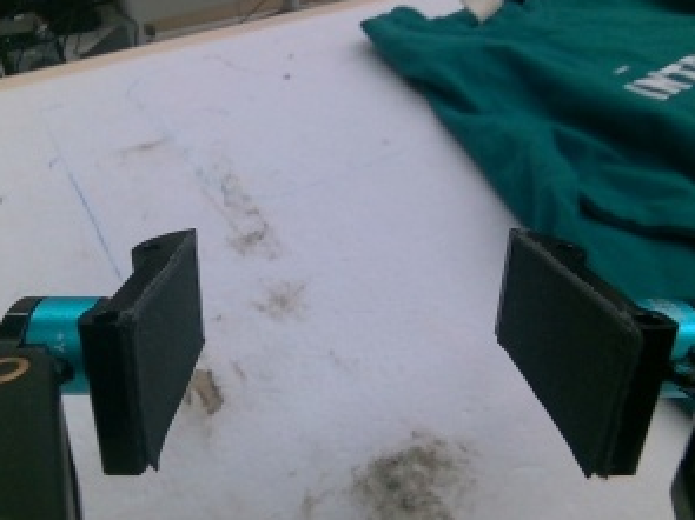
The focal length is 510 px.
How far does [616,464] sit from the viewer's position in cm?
8.0

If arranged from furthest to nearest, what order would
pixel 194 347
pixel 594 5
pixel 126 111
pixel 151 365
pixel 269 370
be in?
pixel 594 5 > pixel 126 111 > pixel 269 370 > pixel 194 347 > pixel 151 365

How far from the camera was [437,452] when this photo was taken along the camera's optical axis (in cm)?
14.2

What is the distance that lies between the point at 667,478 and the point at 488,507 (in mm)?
48

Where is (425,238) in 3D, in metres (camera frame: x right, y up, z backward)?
(0.031, 0.009, -0.210)

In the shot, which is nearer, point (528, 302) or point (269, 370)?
point (528, 302)

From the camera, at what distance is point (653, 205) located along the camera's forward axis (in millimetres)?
215

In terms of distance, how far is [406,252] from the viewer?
20.3 cm

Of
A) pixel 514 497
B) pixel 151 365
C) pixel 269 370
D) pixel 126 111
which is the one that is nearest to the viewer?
pixel 151 365

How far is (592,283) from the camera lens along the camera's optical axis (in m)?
0.087

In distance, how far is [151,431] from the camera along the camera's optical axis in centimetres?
7.7

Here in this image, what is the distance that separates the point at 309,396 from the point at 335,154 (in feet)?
0.459

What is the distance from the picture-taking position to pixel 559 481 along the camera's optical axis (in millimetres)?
138

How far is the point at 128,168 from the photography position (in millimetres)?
249

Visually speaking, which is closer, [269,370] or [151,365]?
[151,365]

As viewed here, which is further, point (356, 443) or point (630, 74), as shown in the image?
point (630, 74)

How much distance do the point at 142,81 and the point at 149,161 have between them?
0.348ft

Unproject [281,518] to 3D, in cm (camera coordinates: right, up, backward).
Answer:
(-1.7, -6.6, -12.8)

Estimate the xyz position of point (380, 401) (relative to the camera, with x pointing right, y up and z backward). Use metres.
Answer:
(0.009, -0.042, -0.154)

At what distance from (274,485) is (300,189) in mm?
137

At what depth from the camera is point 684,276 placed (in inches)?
7.54

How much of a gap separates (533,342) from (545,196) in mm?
108
